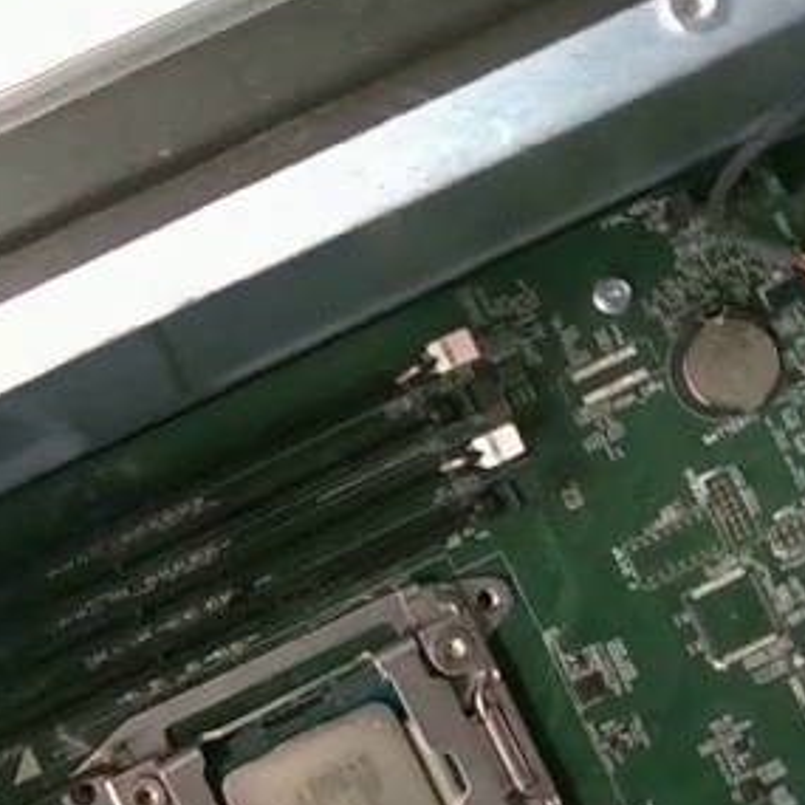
As the crow flies, the round silver coin battery at x=727, y=360 to the small square silvery-grey cpu at x=340, y=803 is 12.1 centimetres.
The breadth of the round silver coin battery at x=727, y=360 is about 2.2 centimetres.
The camera's distance to the round silver coin battery at x=727, y=360 comes out to 23.2 centimetres.
